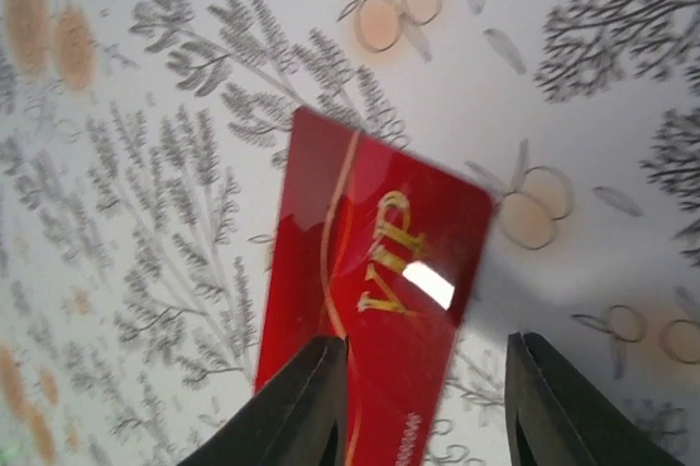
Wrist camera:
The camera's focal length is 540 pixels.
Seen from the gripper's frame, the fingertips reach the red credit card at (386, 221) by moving 0.4 inches to the left, 0.5 inches up and 1.0 inches forward.
